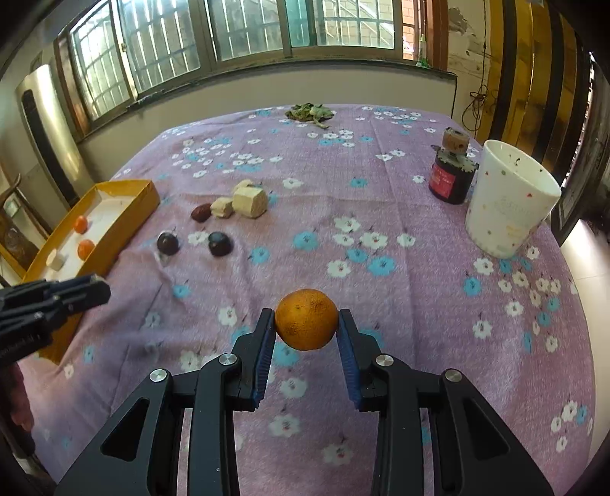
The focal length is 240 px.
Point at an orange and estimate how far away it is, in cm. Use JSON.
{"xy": [305, 314], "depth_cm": 10.1}
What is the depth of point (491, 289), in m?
0.173
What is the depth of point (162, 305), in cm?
19.9
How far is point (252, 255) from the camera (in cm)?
22.8
